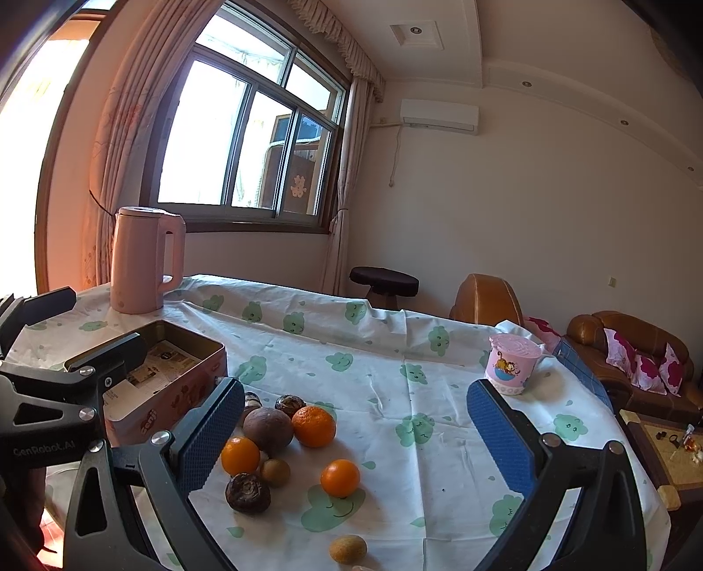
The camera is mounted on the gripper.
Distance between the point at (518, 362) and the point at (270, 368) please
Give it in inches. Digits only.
15.3
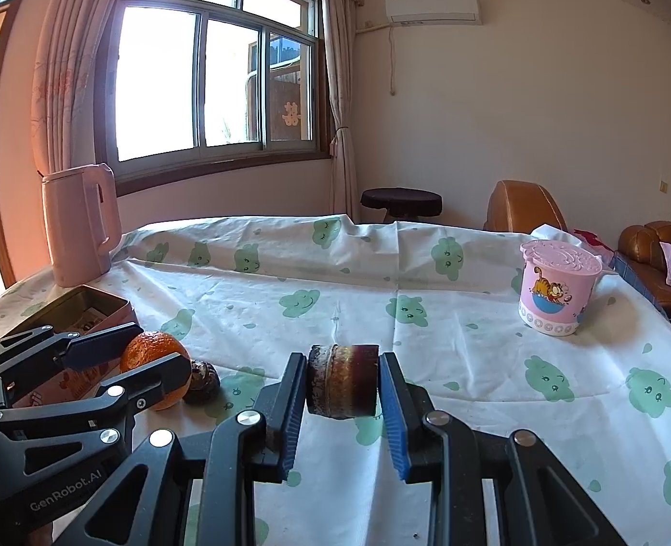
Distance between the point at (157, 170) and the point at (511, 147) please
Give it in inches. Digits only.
92.0
